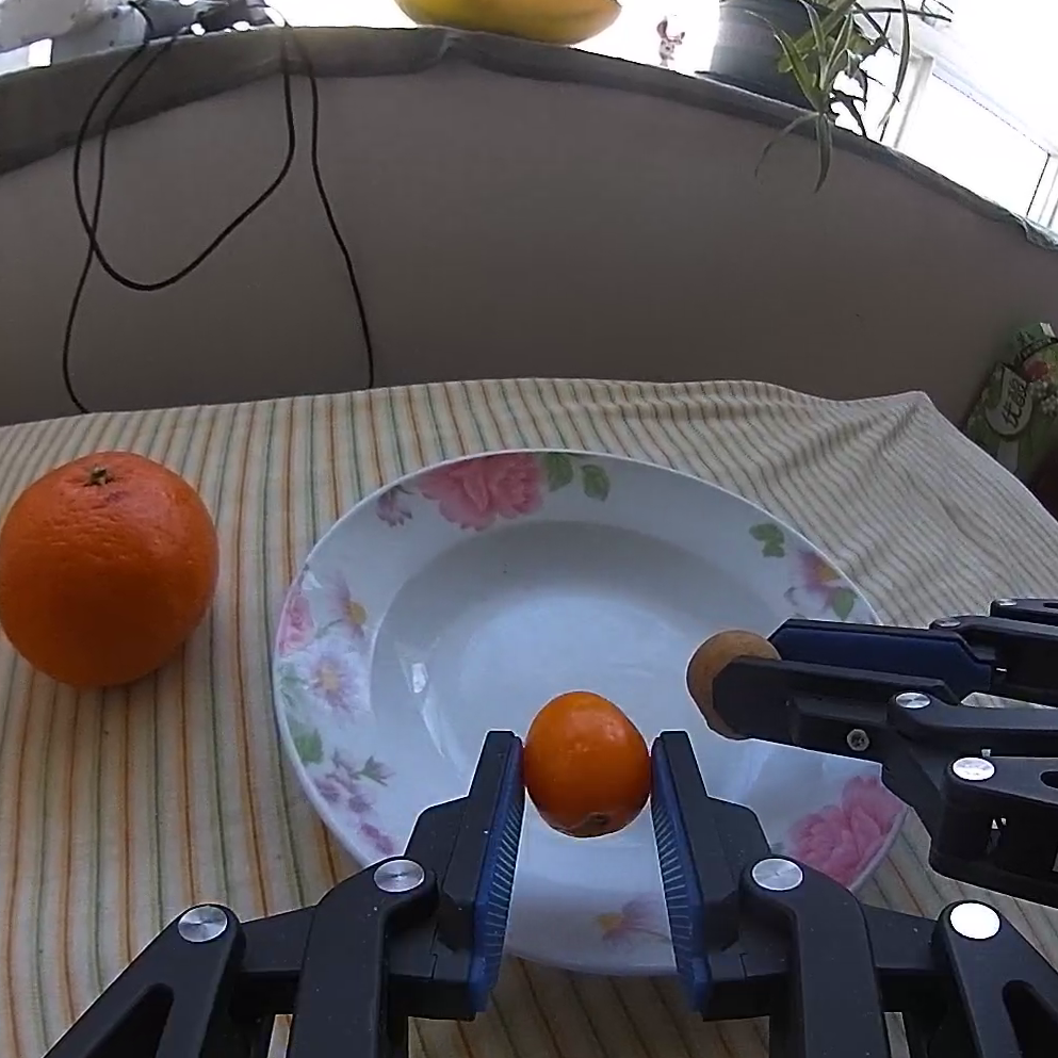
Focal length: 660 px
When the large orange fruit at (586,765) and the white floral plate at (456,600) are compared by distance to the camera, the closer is the large orange fruit.
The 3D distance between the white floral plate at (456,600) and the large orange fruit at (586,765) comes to 10.1 cm.
